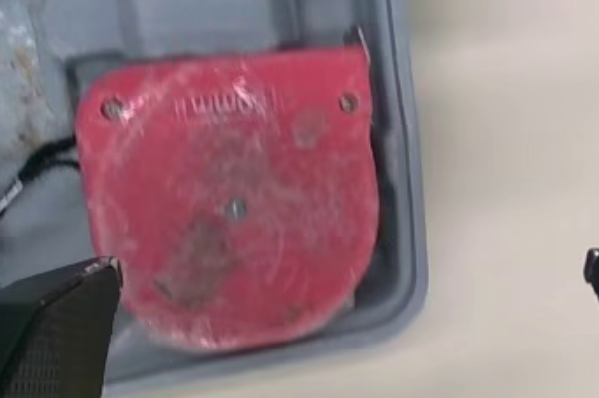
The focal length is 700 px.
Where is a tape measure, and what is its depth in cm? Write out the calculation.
Pixel: (227, 193)
Endpoints: (219, 56), (244, 348)
Apparent span = sqrt((244 - 219)^2 + (348 - 56)^2) = 293 px
True span ≈ 6.1 cm
Distance = focal length * true span / apparent span = 700 * 6.1 / 293 = 14.6 cm
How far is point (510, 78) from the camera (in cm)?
16.8
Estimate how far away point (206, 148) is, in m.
0.141
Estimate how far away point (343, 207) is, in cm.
14.5
